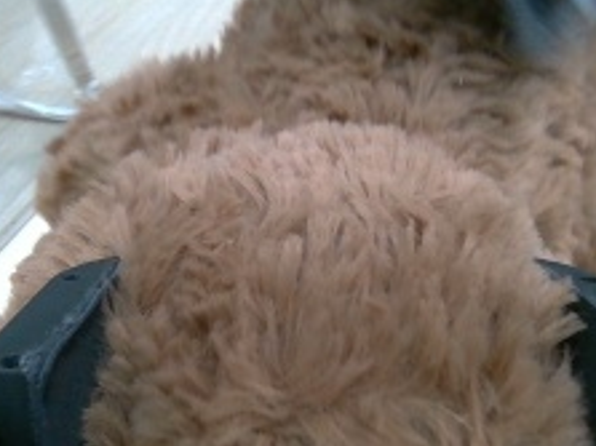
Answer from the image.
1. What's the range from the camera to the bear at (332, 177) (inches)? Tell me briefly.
From the viewpoint of this photo, the bear at (332, 177) is 4.1in away.
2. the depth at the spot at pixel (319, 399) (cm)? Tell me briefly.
From the lens, the spot at pixel (319, 399) is about 7.6cm away.
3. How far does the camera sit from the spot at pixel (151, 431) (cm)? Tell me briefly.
Seen from the camera, the spot at pixel (151, 431) lies at a depth of 7.7cm.
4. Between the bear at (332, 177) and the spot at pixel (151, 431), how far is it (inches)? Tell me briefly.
The distance from the spot at pixel (151, 431) to the bear at (332, 177) is 2.1in.
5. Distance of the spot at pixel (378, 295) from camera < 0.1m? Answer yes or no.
yes
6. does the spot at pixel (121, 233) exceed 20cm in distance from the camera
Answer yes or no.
no
